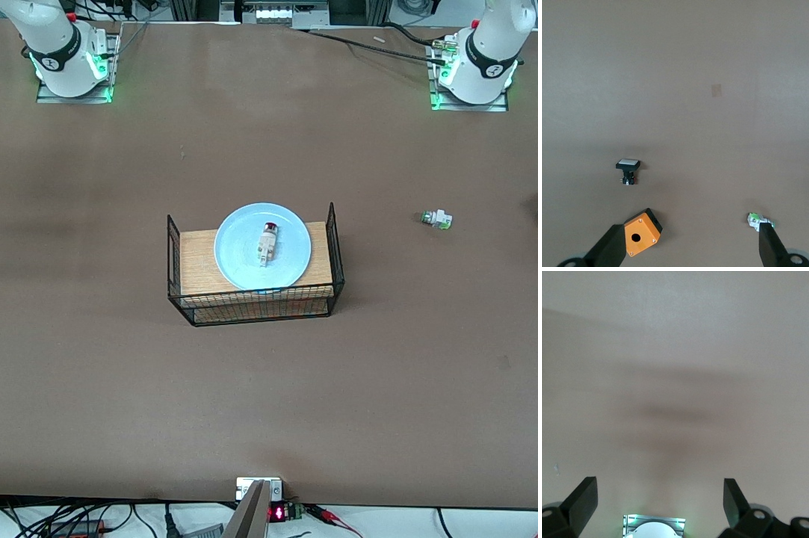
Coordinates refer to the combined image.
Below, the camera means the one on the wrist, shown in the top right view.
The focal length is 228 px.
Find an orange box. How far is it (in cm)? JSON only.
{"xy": [641, 232], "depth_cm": 53.1}
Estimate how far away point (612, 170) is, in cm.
57.8
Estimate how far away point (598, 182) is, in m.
0.583
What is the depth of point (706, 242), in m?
0.598
